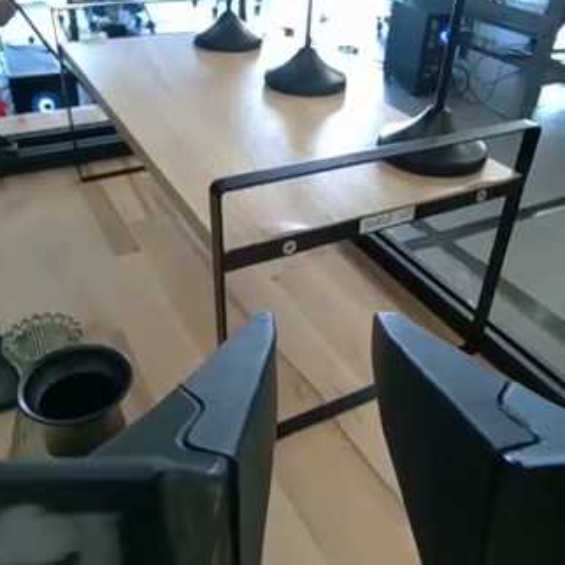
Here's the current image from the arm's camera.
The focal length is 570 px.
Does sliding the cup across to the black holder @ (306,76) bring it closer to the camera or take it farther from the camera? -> Farther
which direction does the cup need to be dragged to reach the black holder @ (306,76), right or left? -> Right
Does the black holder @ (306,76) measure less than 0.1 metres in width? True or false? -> True
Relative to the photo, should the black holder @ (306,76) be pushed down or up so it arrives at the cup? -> Down
